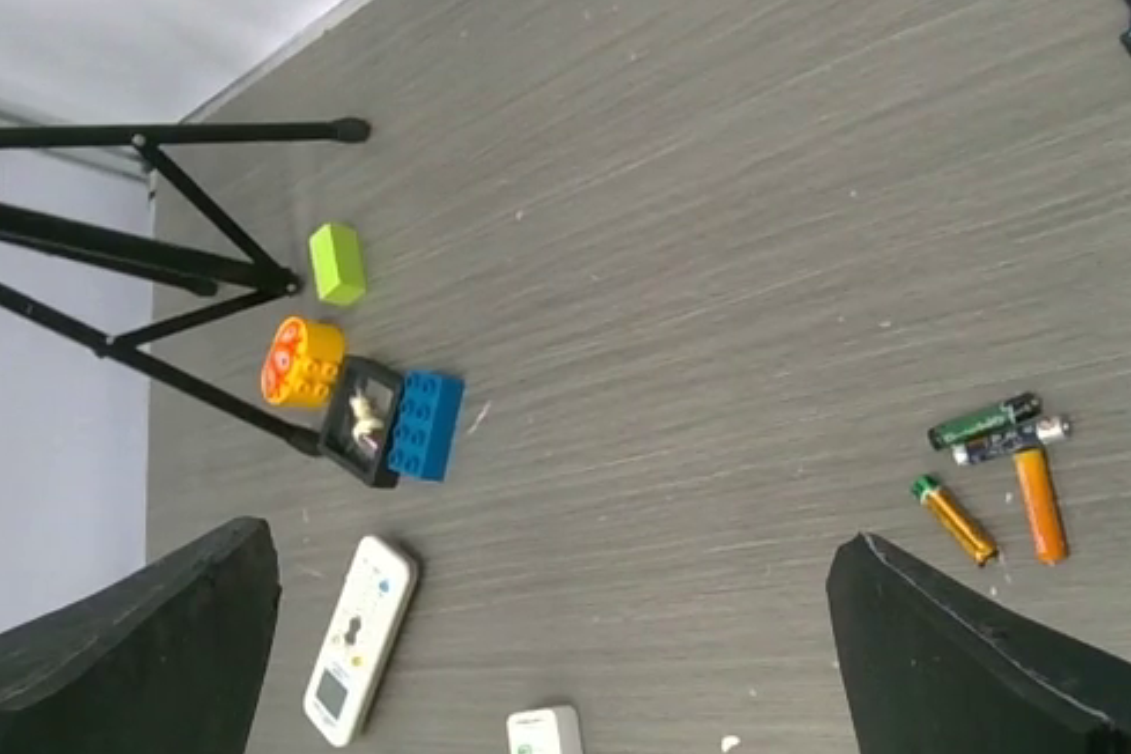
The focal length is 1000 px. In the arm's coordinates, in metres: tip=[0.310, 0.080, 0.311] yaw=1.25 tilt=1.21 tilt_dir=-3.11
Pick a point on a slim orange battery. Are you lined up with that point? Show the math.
Slim orange battery: pixel (1032, 466)
Where the gripper would land if lowered straight down: (1110, 591)
Error right in the image ≈ -0.021 m
Error up in the image ≈ 0.048 m
Image right, in the arm's axes = (cos(yaw), sin(yaw)) = (cos(1.25), sin(1.25)) = (0.315, 0.949)
Image up, in the arm's axes = (-sin(yaw), cos(yaw)) = (-0.949, 0.315)
Move = error right · image right + error up · image up = -0.021 · (0.315, 0.949) + 0.048 · (-0.949, 0.315) = (-0.052, -0.005) m
Goal = tip + move = (0.310, 0.080) + (-0.052, -0.005) = (0.258, 0.075) m
Length of the move = √((-0.052)² + (-0.005)²) = 0.052 m
Lined up (within 0.02 m)? 0.052 ≥ 0.02, so no
